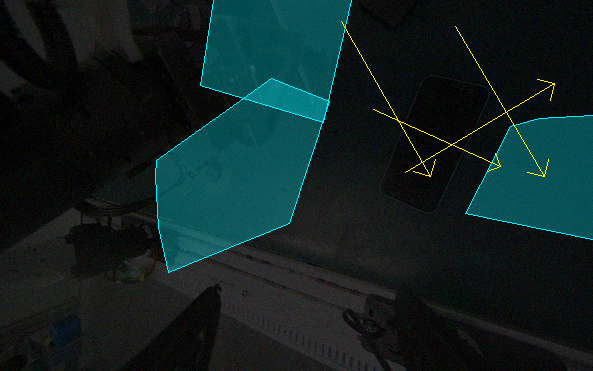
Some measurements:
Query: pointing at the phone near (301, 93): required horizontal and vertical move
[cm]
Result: left 0.4 centimeters, up 6.0 centimeters
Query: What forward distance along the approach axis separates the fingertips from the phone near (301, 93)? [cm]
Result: 21.3 centimeters
